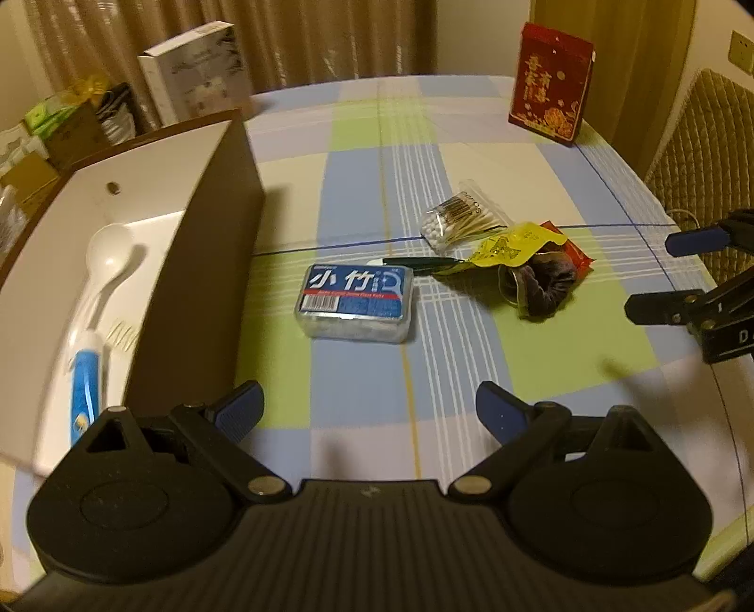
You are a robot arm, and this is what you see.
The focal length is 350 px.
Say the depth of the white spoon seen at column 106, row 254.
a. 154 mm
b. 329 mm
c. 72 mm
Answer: b
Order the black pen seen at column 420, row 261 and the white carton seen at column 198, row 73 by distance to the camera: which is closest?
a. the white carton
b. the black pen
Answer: b
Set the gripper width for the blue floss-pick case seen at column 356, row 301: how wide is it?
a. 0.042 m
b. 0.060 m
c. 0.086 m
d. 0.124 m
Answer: b
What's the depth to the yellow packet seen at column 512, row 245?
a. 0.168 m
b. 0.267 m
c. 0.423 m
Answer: b
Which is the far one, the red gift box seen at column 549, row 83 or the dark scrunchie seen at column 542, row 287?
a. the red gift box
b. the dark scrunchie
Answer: a
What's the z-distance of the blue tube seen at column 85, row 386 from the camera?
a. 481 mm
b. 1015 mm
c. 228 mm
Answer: c
